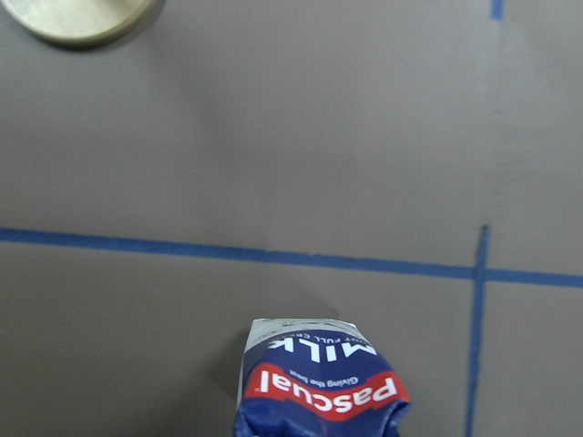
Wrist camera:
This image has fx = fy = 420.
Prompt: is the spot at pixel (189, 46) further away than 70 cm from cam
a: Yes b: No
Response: b: No

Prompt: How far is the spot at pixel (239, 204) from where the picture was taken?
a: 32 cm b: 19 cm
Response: a: 32 cm

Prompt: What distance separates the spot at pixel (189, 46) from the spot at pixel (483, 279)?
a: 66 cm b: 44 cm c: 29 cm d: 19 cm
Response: c: 29 cm

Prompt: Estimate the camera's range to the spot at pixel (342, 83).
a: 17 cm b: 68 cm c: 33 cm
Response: c: 33 cm

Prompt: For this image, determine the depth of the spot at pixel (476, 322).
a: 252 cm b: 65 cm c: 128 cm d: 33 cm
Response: d: 33 cm

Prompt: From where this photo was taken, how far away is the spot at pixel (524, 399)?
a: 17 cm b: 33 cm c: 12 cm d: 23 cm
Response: b: 33 cm

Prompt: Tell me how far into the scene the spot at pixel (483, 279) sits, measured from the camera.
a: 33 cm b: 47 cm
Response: a: 33 cm

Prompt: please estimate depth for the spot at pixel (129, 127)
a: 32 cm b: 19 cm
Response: a: 32 cm

